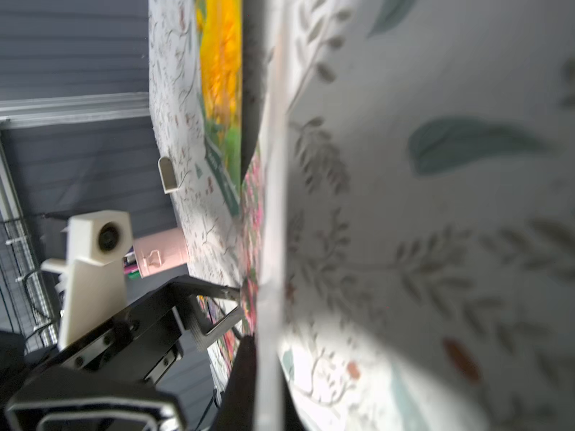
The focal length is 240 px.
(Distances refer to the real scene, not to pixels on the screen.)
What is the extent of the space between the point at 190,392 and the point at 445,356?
0.94 m

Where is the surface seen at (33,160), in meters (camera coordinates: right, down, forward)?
(-0.636, -0.130, 0.530)

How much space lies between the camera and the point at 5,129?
50.1cm

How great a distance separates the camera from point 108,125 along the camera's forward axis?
60.6 centimetres

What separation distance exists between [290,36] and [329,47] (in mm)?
21

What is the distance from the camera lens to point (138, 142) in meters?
0.64

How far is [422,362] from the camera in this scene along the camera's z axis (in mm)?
72

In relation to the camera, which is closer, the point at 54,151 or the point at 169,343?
the point at 169,343

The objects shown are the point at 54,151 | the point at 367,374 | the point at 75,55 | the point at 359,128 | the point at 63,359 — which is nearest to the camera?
the point at 359,128

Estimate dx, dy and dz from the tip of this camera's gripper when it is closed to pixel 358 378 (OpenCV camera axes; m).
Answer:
(0.038, 0.010, 0.004)

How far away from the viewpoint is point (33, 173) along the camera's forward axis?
0.53 metres

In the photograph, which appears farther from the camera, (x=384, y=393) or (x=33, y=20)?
(x=33, y=20)

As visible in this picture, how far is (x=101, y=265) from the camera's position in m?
0.15

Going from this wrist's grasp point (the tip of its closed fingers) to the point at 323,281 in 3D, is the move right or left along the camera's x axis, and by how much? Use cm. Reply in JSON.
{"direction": "right", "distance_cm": 2.5}

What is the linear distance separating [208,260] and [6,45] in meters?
0.47

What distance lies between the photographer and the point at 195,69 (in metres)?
0.18

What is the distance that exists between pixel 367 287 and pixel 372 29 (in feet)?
0.22

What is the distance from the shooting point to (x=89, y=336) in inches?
5.71

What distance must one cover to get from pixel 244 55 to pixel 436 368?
0.441 feet

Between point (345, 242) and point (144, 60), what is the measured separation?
1.982 ft

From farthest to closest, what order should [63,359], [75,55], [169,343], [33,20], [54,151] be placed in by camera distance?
[54,151] > [75,55] > [33,20] > [169,343] > [63,359]

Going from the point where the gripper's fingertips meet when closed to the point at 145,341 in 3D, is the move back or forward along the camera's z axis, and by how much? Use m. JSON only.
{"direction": "forward", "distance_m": 0.075}

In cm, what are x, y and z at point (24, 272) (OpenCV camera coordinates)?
(-64.5, 13.2, 52.0)

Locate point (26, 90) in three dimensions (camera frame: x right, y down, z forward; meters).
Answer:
(-0.569, -0.255, 0.457)

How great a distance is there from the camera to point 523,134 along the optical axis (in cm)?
4.4

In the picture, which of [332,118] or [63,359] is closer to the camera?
[332,118]

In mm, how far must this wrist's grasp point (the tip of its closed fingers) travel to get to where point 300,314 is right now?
39
